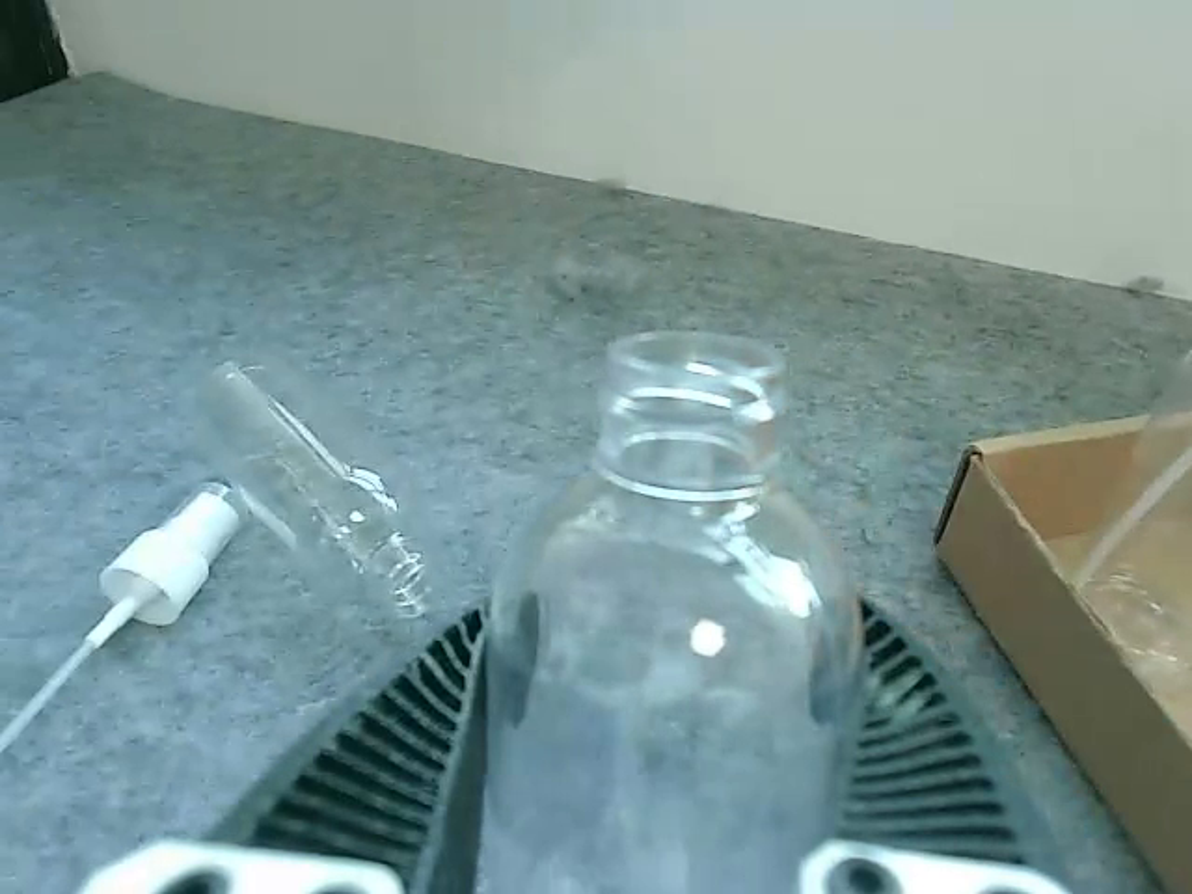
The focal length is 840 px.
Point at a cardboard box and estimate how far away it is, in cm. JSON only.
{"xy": [1144, 772], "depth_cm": 18.1}
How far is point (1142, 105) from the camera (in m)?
0.35
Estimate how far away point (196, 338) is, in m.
0.36
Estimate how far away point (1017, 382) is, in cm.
33.3
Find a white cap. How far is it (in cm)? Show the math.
Pixel: (162, 567)
Edges: (134, 599), (232, 507)
Apparent span = √((232 − 134)² + (599 − 507)²) = 134 px
Real span ≈ 3.9 cm
Distance from the camera = focal length × real span ÷ apparent span = 840 × 3.9 ÷ 134 = 24.4 cm
